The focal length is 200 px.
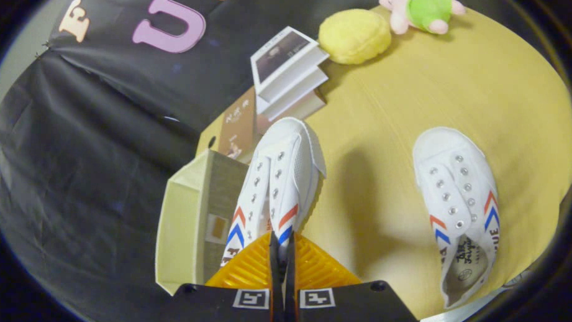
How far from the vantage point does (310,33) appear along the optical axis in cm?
63.5

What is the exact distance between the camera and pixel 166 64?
0.717 metres

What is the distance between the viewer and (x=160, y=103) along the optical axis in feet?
2.957

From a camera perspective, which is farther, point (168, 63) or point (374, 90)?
point (168, 63)

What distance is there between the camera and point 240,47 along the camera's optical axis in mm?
693

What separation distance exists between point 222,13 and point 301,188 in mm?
808

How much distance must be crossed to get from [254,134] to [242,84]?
518 mm

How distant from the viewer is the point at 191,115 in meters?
0.999

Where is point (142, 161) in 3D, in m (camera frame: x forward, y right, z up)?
(0.803, -0.686, -0.006)

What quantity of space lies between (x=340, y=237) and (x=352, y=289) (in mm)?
229

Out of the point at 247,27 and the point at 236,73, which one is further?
the point at 236,73

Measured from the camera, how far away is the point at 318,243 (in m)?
0.295

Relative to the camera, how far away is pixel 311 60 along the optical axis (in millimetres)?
345

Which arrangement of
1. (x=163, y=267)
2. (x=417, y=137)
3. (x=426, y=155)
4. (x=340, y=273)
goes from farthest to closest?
(x=163, y=267) → (x=417, y=137) → (x=426, y=155) → (x=340, y=273)

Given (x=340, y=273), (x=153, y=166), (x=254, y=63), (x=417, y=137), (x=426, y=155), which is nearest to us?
(x=340, y=273)

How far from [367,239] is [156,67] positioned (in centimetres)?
106.9

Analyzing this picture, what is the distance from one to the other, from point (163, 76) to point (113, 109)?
0.347m

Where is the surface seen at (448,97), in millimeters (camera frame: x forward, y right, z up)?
(223, 249, 108)

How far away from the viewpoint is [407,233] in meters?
0.214

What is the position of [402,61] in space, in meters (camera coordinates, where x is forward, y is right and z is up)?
(0.299, 0.223, 0.216)

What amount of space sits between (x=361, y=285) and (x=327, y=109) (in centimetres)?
37.9

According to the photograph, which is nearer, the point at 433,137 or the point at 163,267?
the point at 433,137

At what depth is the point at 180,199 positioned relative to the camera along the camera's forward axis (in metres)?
0.397
